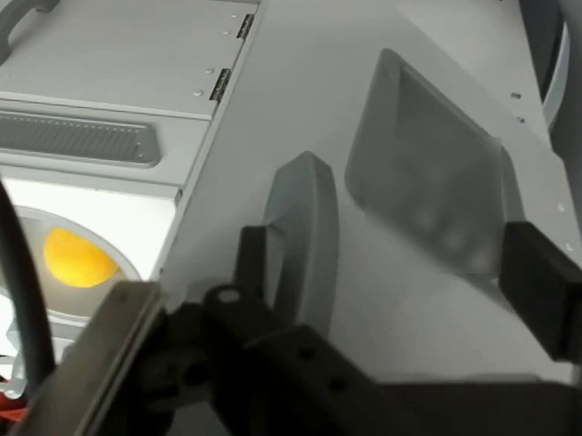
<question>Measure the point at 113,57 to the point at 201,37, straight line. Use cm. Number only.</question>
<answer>8.1</answer>
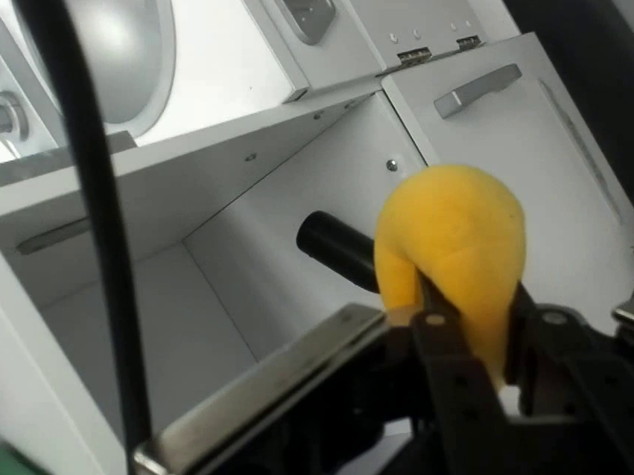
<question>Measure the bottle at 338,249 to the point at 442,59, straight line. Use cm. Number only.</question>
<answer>15.6</answer>
